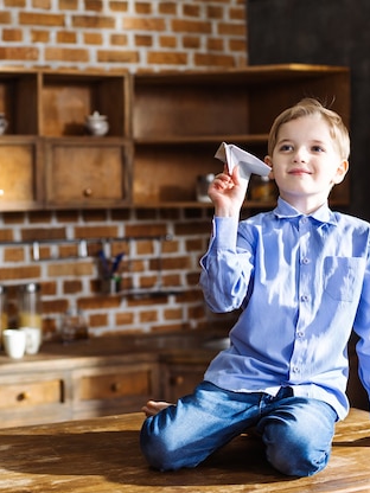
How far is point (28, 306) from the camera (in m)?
4.594
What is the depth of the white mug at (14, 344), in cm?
428.1
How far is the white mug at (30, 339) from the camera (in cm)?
437.9
